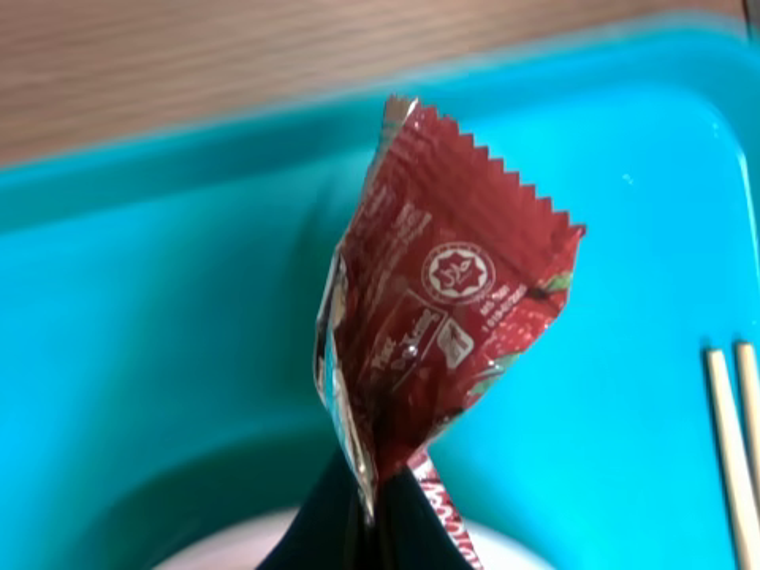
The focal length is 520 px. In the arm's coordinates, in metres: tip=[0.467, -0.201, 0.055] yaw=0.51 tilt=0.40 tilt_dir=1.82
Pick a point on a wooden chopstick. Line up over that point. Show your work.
Wooden chopstick: at (752, 396)
Where the gripper would land: (343, 382)
Gap right in the image ≈ 0.134 m
Gap up in the image ≈ -0.006 m
Image right, in the arm's axes = (cos(yaw), sin(yaw)) = (cos(0.51), sin(0.51)) = (0.873, 0.488)
Image up, in the arm's axes = (-sin(yaw), cos(yaw)) = (-0.488, 0.873)
Move = gap right × image right + gap up × image up = 0.134 × (0.873, 0.488) + (-0.006) × (-0.488, 0.873) = (0.120, 0.060) m
New position = tip + move = (0.467, -0.201) + (0.120, 0.060) = (0.587, -0.141) m
Length of the move = √(0.120² + 0.060²) = 0.134 m
Lined up already (within 0.02 m)? 0.134 ≥ 0.02, so no
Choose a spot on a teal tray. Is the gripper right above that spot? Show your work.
Teal tray: at (94, 420)
Where the gripper would land: (343, 382)
Gap right in the image ≈ -0.073 m
Gap up in the image ≈ -0.010 m
Image right, in the arm's axes = (cos(yaw), sin(yaw)) = (cos(0.51), sin(0.51)) = (0.873, 0.488)
Image up, in the arm's axes = (-sin(yaw), cos(yaw)) = (-0.488, 0.873)
Move = gap right × image right + gap up × image up = -0.073 × (0.873, 0.488) + (-0.010) × (-0.488, 0.873) = (-0.059, -0.044) m
New position = tip + move = (0.467, -0.201) + (-0.059, -0.044) = (0.408, -0.245) m
Length of the move = √((-0.059)² + (-0.044)²) = 0.074 m
Lined up (within 0.02 m)? 0.074 ≥ 0.02, so no
